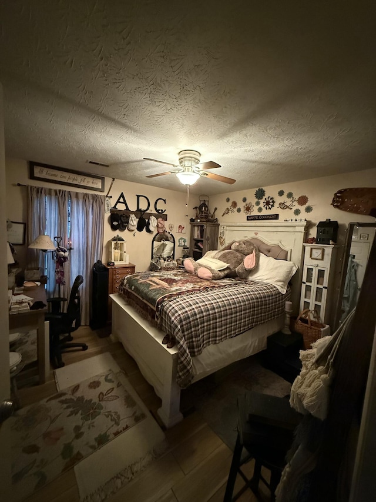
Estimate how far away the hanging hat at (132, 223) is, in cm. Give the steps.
Endpoints: (134, 214), (131, 231)
Physical size ~ 33.6 cm
Size in pixels = sqrt((134 - 131)**2 + (231 - 214)**2) = 17 px
Focal length ~ 190 px
Depth = focal length * physical size / size in pixels = 190 * 33.6 / 17 = 375.5 cm
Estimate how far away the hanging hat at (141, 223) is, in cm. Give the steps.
Endpoints: (143, 214), (138, 231)
Physical size ~ 36.7 cm
Size in pixels = sqrt((143 - 138)**2 + (231 - 214)**2) = 18 px
Depth = focal length * physical size / size in pixels = 190 * 36.7 / 18 = 387.4 cm
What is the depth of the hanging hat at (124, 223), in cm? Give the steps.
Endpoints: (124, 214), (123, 231)
Physical size ~ 33.2 cm
Size in pixels = sqrt((124 - 123)**2 + (231 - 214)**2) = 17 px
Depth = focal length * physical size / size in pixels = 190 * 33.2 / 17 = 371.1 cm
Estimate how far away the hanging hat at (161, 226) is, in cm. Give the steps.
Endpoints: (160, 218), (161, 233)
Physical size ~ 32.8 cm
Size in pixels = sqrt((161 - 160)**2 + (233 - 218)**2) = 15 px
Depth = focal length * physical size / size in pixels = 190 * 32.8 / 15 = 415.5 cm
